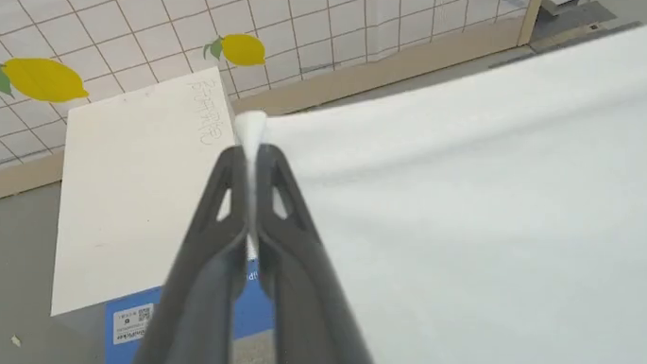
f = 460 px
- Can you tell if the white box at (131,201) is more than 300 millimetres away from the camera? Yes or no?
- Yes.
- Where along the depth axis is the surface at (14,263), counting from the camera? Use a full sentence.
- Seen from the camera, the surface at (14,263) lies at a depth of 643 millimetres.
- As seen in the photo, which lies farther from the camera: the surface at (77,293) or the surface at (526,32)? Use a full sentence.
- Of the pair the surface at (77,293) and the surface at (526,32), the one farther out is the surface at (526,32).
